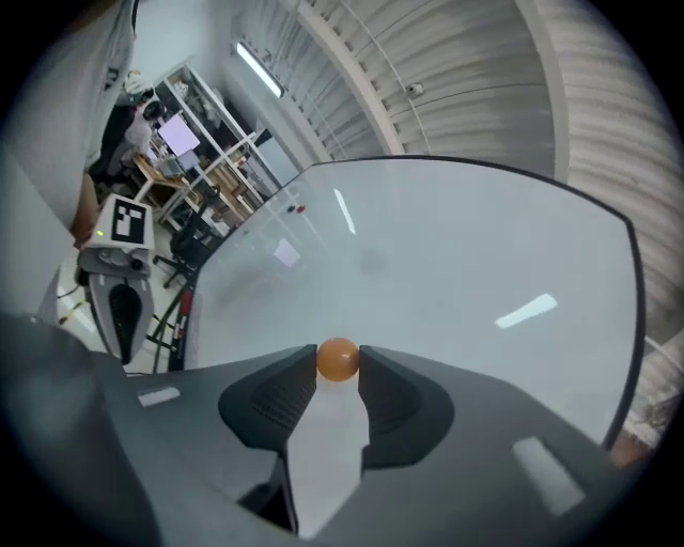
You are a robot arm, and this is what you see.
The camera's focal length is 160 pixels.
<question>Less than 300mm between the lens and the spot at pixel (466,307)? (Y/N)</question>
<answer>Y.</answer>
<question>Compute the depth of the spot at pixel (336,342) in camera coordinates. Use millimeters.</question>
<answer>Around 116mm.</answer>
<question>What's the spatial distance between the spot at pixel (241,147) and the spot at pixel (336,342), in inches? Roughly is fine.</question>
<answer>Around 124in.</answer>
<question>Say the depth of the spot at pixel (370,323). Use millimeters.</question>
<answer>Around 188mm.</answer>
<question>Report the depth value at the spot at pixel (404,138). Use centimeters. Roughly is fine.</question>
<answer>Around 138cm.</answer>
